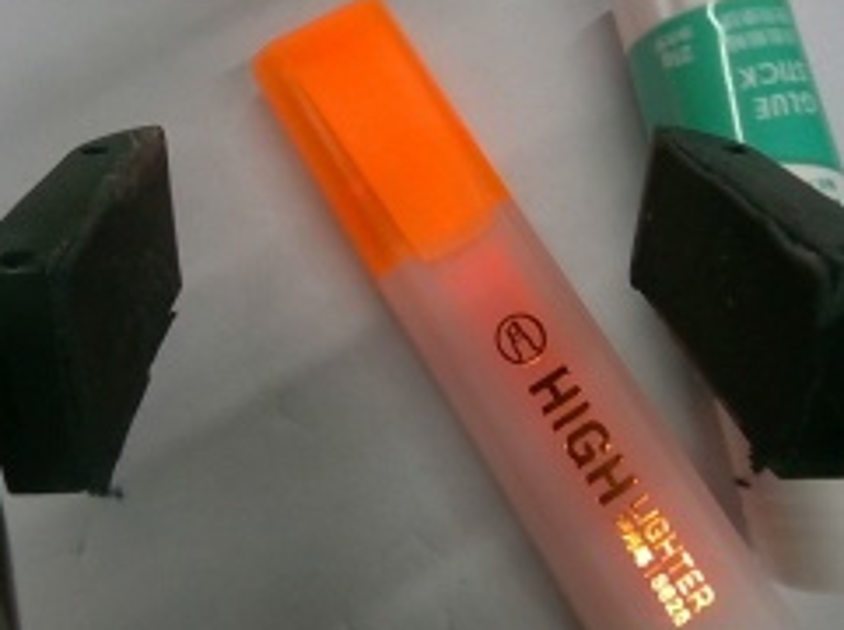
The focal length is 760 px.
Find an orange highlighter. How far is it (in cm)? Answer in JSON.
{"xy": [663, 586], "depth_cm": 9.9}
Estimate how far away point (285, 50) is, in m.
0.114
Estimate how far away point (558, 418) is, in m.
0.104
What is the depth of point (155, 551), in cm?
10.9
